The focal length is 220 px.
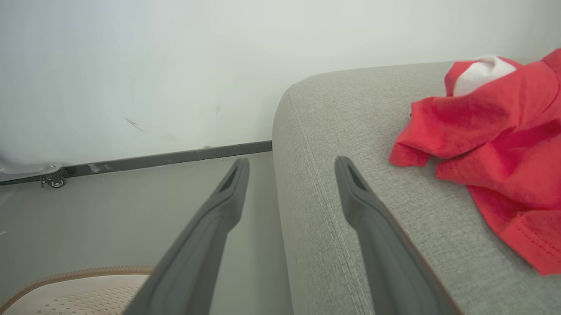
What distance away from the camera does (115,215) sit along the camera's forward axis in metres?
0.647

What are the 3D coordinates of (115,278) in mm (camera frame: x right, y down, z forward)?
(-297, 191, 381)

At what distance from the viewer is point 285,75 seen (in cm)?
65.3

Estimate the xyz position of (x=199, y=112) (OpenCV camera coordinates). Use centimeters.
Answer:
(-26.1, -19.9, 70.1)

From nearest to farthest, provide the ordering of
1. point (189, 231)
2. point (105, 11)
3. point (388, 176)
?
point (189, 231) → point (388, 176) → point (105, 11)

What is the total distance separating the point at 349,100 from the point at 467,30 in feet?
2.031

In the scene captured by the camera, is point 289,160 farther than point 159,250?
No

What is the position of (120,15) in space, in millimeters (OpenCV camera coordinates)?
(-389, -386, 509)

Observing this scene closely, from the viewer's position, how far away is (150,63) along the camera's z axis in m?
0.588

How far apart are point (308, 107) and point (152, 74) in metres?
0.518

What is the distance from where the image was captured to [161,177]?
76.1cm

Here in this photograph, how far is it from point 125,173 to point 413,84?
0.903 m

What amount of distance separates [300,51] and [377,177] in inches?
21.08

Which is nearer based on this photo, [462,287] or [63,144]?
[462,287]

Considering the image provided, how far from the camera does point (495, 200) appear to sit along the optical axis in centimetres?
16.1

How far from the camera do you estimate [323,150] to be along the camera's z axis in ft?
0.869

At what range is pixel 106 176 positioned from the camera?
2.543ft

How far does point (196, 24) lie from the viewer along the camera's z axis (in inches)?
21.40

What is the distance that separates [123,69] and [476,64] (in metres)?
0.757

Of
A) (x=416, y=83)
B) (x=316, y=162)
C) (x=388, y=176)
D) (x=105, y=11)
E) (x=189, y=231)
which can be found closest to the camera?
(x=189, y=231)

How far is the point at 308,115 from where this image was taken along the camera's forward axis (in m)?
0.326

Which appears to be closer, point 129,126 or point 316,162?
point 316,162

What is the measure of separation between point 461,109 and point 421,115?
32 millimetres
